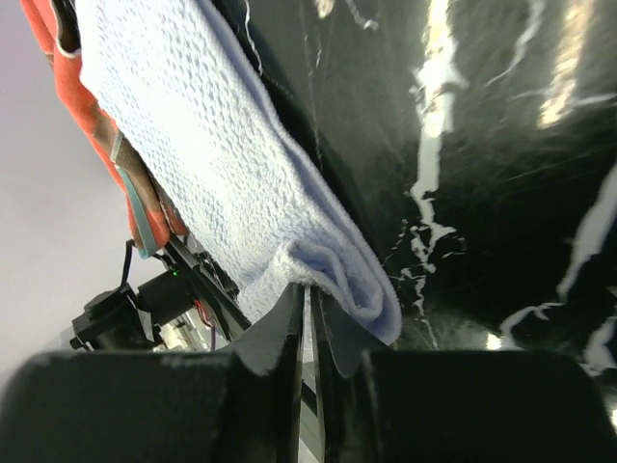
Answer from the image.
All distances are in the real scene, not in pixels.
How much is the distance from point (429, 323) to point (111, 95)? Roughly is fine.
18 centimeters.

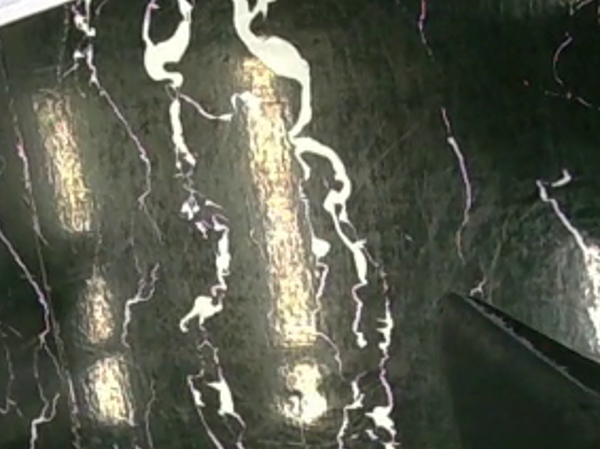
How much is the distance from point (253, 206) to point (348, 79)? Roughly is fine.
6 centimeters.

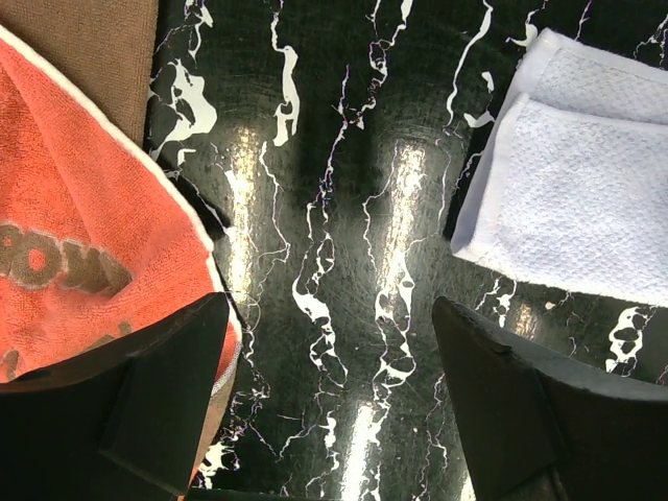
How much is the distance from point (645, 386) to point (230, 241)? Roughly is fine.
22 centimeters.

